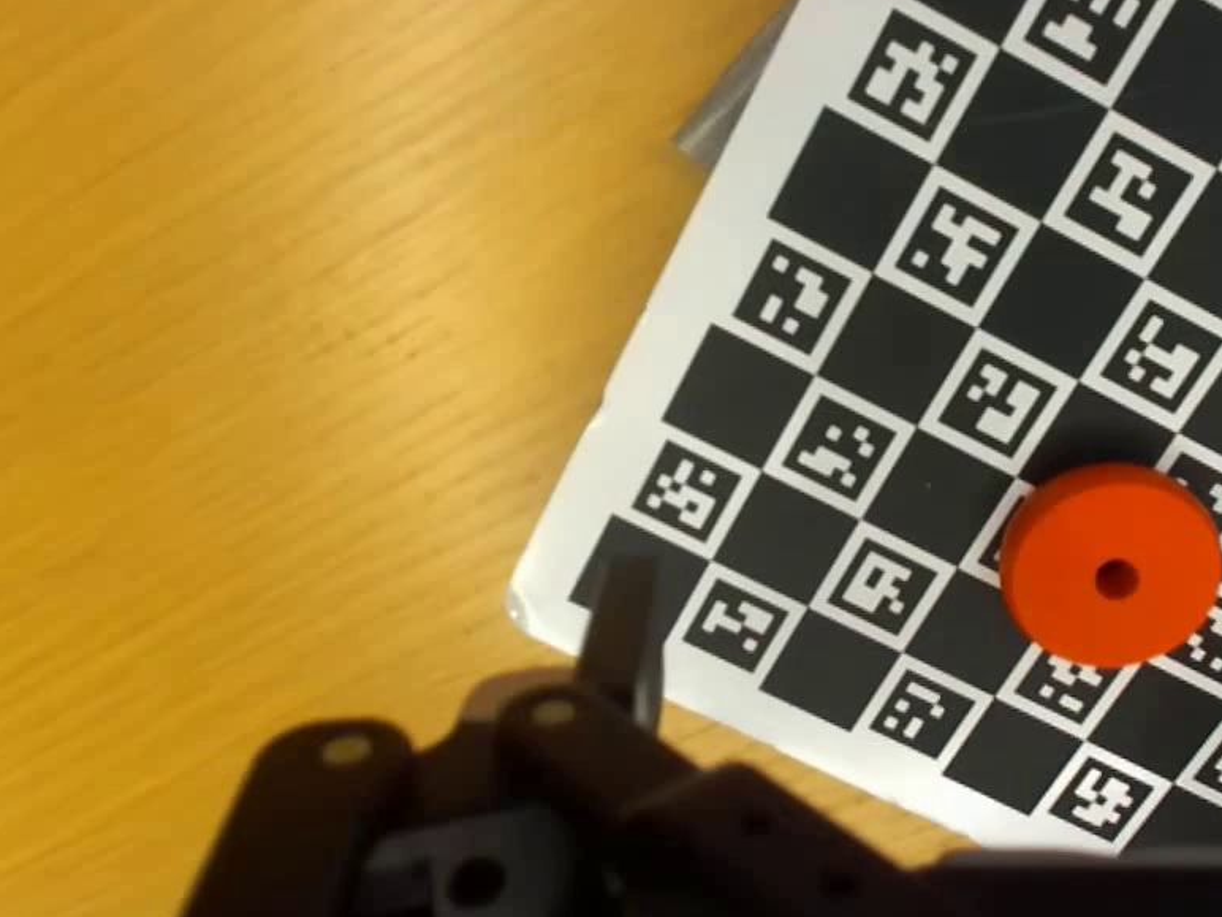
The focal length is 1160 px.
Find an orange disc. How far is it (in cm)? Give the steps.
Location: (1108, 553)
Edge pixels: (1001, 566), (1221, 566)
Size in the image = 1221 - 1001 = 220 px
Physical size: about 3.7 cm
Distance = focal length * physical size / size in the image = 1160 * 3.7 / 220 = 19.5 cm
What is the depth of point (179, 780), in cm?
26.4
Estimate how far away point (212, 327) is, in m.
0.23
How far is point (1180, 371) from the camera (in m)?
0.20
